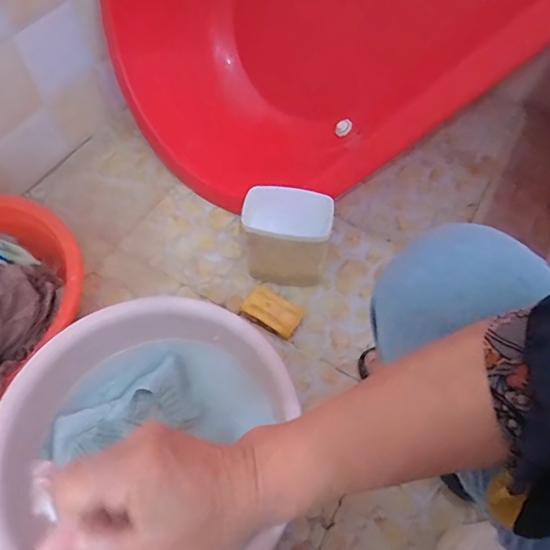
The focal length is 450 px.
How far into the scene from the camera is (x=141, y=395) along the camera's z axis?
63.1 centimetres

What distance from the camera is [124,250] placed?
881 millimetres

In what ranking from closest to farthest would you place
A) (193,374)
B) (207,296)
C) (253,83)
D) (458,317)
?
(458,317), (193,374), (207,296), (253,83)

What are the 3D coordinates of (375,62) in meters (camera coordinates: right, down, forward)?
(0.193, -0.408, 0.870)

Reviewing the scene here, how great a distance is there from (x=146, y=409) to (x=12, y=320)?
9.11 inches

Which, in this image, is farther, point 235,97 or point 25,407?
point 235,97

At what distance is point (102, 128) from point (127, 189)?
18.5 cm

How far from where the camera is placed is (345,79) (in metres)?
0.942

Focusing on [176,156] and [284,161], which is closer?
[176,156]

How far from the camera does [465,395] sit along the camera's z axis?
0.253m

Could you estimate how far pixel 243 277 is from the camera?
2.862 feet

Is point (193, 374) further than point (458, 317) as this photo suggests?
Yes

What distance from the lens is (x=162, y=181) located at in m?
0.974

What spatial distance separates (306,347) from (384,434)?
536 mm

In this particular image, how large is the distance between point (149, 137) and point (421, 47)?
0.567m

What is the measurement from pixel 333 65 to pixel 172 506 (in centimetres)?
87.8

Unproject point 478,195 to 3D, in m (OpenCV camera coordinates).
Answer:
(0.432, -0.168, 0.960)

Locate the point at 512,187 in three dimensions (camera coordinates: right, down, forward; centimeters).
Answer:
(51.0, -18.9, 97.2)

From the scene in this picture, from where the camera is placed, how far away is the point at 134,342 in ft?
2.311

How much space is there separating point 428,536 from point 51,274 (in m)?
0.693

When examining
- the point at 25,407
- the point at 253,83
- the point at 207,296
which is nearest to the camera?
the point at 25,407

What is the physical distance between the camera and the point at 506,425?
0.804 feet

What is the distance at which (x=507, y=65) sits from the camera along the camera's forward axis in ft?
2.474
